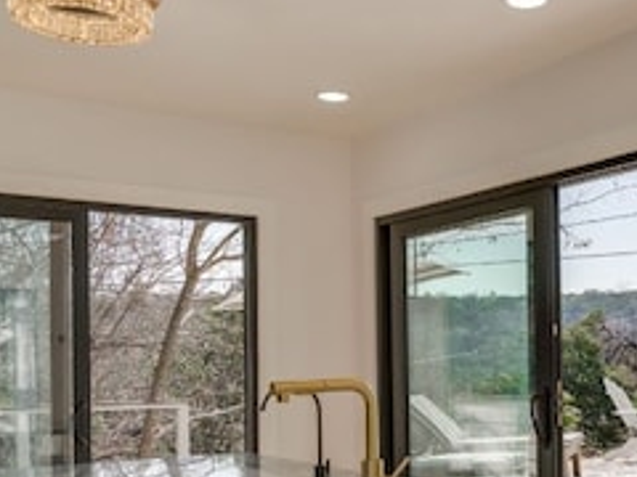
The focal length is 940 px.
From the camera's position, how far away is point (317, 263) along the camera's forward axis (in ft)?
16.5

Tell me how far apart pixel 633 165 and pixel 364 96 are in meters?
1.37

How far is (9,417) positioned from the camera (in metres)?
4.32

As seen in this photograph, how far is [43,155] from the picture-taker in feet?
14.6

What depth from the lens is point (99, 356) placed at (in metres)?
4.66

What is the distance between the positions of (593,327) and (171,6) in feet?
21.5

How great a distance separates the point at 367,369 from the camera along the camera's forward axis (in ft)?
16.1

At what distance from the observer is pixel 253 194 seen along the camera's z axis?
193 inches

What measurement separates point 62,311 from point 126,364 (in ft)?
1.52

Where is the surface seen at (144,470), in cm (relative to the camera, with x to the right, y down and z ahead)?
(-52, 71, 297)

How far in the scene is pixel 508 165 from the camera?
391 cm

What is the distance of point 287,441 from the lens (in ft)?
15.8

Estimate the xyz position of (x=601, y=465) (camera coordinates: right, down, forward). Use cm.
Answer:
(262, 212, 837)

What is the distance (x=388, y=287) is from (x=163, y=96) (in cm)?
140

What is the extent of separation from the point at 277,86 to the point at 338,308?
1.34 m

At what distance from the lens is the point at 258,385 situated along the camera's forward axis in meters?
4.74

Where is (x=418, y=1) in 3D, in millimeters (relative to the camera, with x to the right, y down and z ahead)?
(333, -762, 3144)
